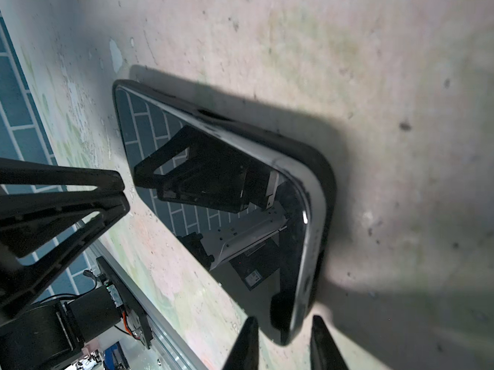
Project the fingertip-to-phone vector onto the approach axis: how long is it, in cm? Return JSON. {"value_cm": 2.3}
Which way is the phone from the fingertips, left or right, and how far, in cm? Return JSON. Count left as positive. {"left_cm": 1.5}
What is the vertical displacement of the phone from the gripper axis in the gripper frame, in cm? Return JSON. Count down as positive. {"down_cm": -4.5}
